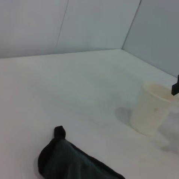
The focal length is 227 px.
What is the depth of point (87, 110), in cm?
41.1
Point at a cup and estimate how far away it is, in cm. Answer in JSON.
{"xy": [152, 110], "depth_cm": 38.1}
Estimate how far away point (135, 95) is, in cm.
55.7
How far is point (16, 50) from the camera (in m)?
0.512
